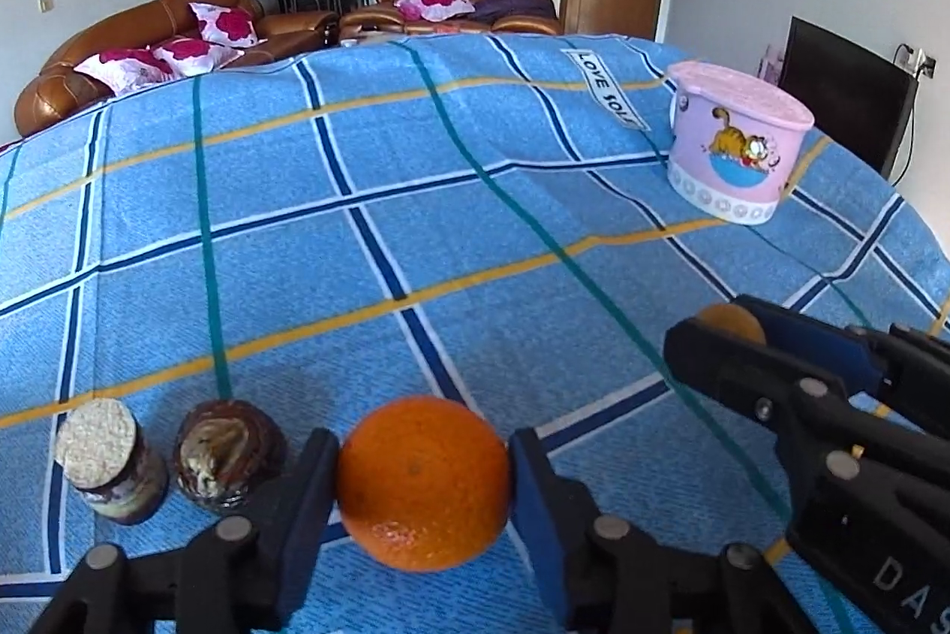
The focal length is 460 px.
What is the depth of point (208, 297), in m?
0.190
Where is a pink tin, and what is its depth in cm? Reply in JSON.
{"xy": [738, 131], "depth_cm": 20.3}
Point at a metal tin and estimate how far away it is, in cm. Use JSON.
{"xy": [104, 453], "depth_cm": 11.0}
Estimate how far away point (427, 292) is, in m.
0.192
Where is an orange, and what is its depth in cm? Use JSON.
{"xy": [421, 469], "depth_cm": 10.2}
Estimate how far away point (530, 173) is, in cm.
25.7
